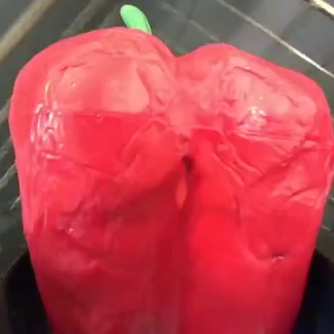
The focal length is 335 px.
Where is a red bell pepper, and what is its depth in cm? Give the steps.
Position in the image: (175, 178)
Edges: (19, 180), (333, 180)
Size in the image = 333 - 19 = 314 px
Physical size: about 6.3 cm
Depth = focal length * physical size / size in the image = 335 * 6.3 / 314 = 6.7 cm
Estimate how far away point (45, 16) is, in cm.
29.7
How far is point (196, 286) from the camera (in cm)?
6.7
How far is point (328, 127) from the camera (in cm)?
6.7
